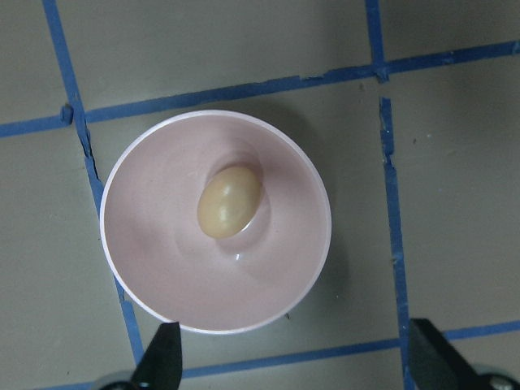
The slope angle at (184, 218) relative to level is 10 degrees.
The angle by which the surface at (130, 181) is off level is 67 degrees.
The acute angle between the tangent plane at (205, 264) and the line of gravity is 47 degrees.
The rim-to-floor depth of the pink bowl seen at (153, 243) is 5.7cm.
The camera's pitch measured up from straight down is 12 degrees.
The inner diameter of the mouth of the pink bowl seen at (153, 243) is 14.4cm.
